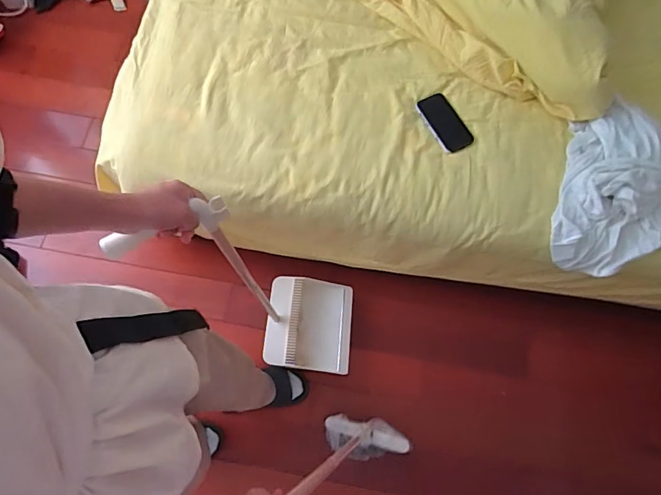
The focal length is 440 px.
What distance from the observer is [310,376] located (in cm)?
126.6

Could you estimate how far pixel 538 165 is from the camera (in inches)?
40.04

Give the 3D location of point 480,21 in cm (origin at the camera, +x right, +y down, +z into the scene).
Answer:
(35.6, -53.6, 104.1)

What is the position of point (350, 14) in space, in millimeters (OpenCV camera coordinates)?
(52, -607, 1143)

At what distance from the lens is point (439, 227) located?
3.194 ft

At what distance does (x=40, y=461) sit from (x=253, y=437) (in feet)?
3.472

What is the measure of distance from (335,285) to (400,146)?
44.9cm

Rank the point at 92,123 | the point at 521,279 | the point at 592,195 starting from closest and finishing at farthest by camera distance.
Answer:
the point at 592,195, the point at 521,279, the point at 92,123

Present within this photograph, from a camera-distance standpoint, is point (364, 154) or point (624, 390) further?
point (624, 390)

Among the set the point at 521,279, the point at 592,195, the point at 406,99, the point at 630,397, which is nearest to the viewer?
the point at 592,195

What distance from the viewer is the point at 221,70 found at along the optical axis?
105.3 cm

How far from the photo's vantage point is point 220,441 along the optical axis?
119.8cm

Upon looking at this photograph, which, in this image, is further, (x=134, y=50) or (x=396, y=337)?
(x=396, y=337)

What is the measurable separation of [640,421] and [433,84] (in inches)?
44.97

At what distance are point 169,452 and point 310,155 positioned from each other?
27.54 inches

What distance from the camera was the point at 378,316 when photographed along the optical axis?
1276mm

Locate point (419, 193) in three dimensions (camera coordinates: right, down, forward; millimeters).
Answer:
(198, -119, 972)

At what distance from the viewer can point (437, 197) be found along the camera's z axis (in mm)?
968

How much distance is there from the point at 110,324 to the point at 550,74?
102.9 cm

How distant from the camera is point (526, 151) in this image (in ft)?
3.383

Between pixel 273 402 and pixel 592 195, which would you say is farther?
pixel 273 402

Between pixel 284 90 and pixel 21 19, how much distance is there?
3.916 ft

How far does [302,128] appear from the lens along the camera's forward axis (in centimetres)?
101.9
